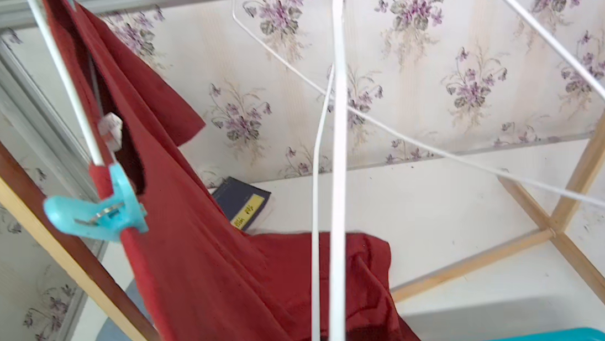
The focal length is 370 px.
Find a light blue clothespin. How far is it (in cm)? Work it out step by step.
Position in the image: (99, 220)
Edge pixels: (64, 232), (134, 194)
Size in pixels = sqrt((134 - 64)**2 + (232 - 194)**2) = 80 px
Physical size ~ 2.8 cm
Distance from the camera = focal length * physical size / size in pixels = 370 * 2.8 / 80 = 12.9 cm
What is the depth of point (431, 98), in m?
0.71
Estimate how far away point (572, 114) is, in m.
0.77
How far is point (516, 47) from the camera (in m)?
0.66
